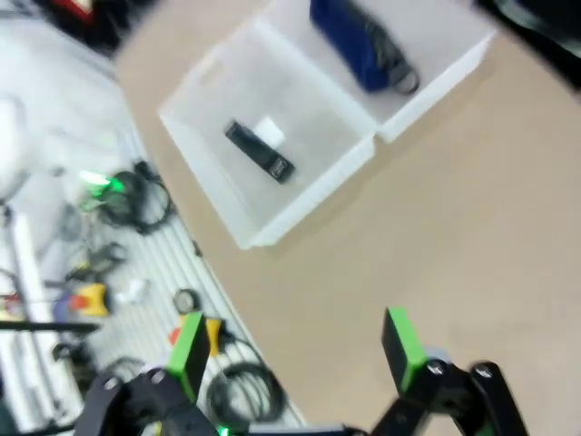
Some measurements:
<question>Tell me how much more distant the spot at pixel (153,108) is than the spot at pixel (476,359). Tell me briefly.</question>
<answer>27.6 centimetres behind.</answer>
<question>Tell me how much more distant the spot at pixel (187,256) is than the spot at pixel (311,269). Tell me briefly.</question>
<answer>25.4 centimetres behind.</answer>
<question>What's the depth to the spot at pixel (390,189)? Tell me briefly.</question>
<answer>Depth: 40.7 centimetres.</answer>
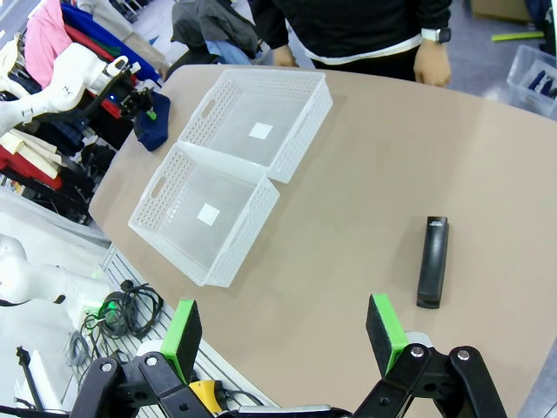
<question>Tell me how much more distant the spot at pixel (50,153) is than the spot at pixel (364,161). Tell me briefly.</question>
<answer>96.6 centimetres behind.</answer>
<question>Tell me how much more distant the spot at pixel (224,89) is than the spot at pixel (137,381). Tell me briefly.</question>
<answer>62.0 centimetres behind.</answer>
<question>What's the depth to the spot at pixel (473,21)? Tell me briefly.</question>
<answer>Depth: 154.6 centimetres.</answer>
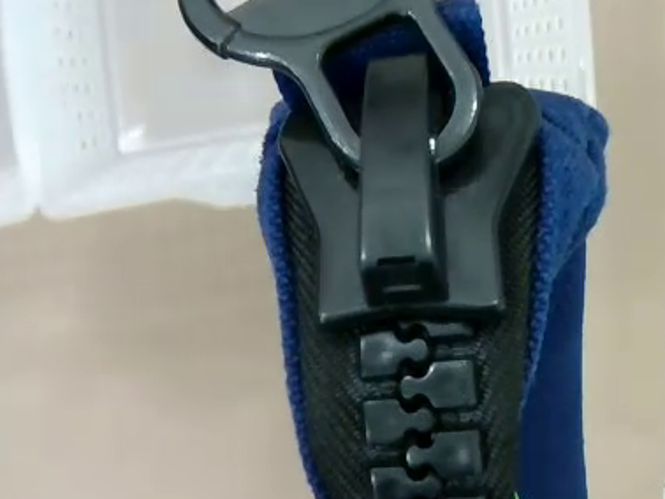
<question>What's the depth to the spot at pixel (261,355)? Tell me briefly.</question>
<answer>Depth: 32.5 centimetres.</answer>
